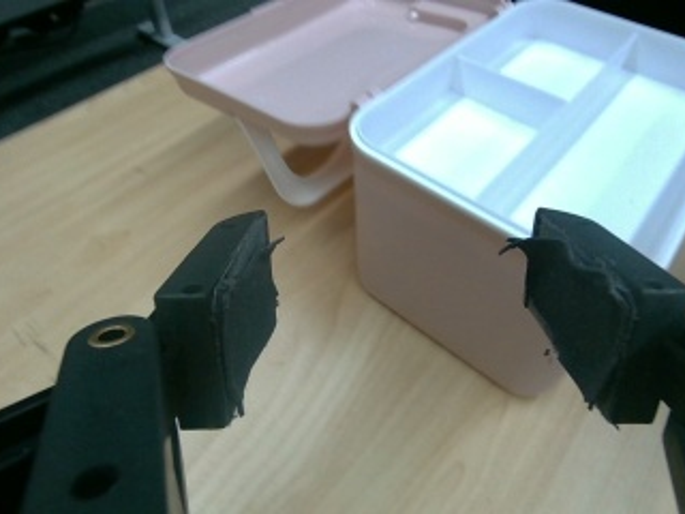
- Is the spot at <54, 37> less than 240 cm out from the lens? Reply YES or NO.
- YES
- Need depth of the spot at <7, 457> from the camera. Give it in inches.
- 2.6 in
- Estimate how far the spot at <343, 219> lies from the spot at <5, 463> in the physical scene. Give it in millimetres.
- 310 mm
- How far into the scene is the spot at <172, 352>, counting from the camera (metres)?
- 0.078 m
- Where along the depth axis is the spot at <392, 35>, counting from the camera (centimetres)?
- 37.5 cm
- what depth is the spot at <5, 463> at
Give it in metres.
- 0.066 m
